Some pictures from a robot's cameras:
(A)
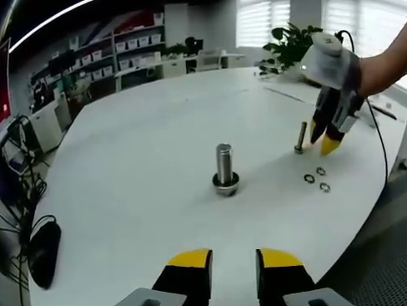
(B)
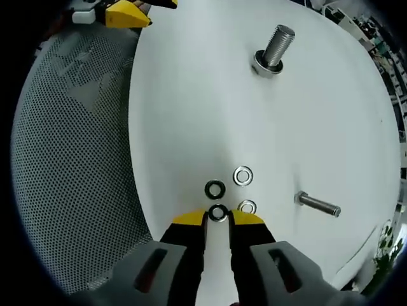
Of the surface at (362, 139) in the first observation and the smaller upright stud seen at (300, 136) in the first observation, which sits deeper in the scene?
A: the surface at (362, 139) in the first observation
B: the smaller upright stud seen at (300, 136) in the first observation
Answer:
A
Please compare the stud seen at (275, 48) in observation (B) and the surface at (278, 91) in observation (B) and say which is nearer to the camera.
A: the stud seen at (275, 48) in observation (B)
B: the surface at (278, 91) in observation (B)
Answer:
A
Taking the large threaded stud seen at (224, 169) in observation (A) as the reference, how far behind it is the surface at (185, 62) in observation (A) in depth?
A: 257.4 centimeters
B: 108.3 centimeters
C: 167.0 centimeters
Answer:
A
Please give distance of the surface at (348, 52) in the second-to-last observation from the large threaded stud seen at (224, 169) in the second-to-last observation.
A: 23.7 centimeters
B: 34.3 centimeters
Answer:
A
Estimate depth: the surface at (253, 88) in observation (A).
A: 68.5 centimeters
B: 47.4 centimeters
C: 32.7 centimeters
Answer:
A
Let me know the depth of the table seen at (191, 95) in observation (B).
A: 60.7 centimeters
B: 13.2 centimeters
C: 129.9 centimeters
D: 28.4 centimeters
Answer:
B
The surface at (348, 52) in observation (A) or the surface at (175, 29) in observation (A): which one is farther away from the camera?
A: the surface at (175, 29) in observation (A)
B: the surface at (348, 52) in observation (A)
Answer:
A
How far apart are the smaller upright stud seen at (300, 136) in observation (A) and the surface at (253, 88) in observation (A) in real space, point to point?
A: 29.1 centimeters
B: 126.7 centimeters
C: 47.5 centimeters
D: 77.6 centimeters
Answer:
C
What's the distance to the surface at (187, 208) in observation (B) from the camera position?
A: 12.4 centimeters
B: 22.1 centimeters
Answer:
A
